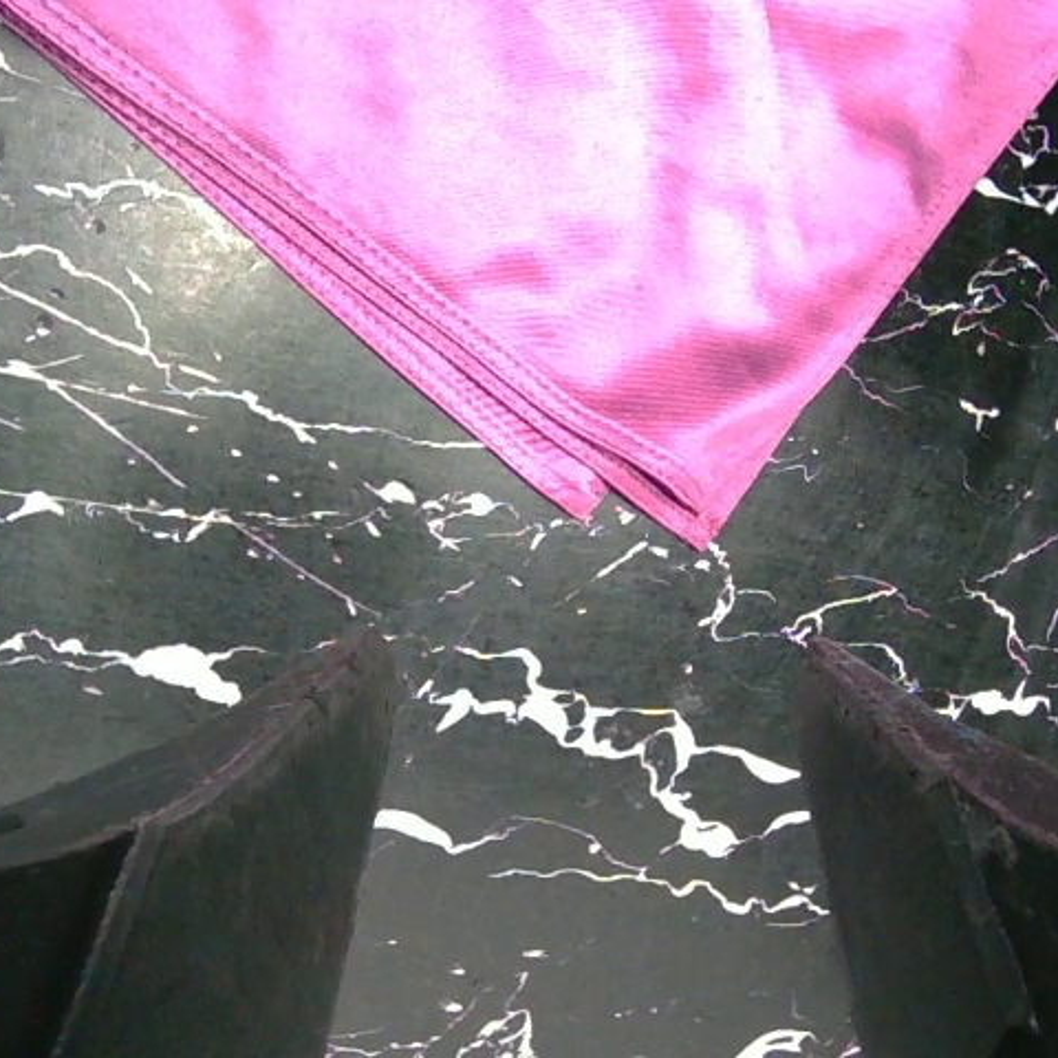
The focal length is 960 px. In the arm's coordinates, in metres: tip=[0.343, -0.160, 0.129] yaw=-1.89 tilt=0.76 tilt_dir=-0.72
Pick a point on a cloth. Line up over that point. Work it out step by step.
Cloth: pixel (611, 199)
Where the gripper would land: (445, 526)
Gap right in the picture ≈ 0.046 m
Gap up in the picture ≈ 0.086 m
Picture right, in the arm's axes = (cos(yaw), sin(yaw)) = (cos(-1.89), sin(-1.89)) = (-0.314, -0.949)
Picture up, in the arm's axes = (-sin(yaw), cos(yaw)) = (0.949, -0.314)
Move = gap right * picture right + gap up * picture up = 0.046 * (-0.314, -0.949) + 0.086 * (0.949, -0.314) = (0.067, -0.071) m
New position = tip + move = (0.343, -0.160) + (0.067, -0.071) = (0.410, -0.231) m
Length of the move = sqrt(0.067^2 + (-0.071)^2) = 0.098 m
Lined up to begin with (within 0.02 m)? 0.098 >= 0.02, so no
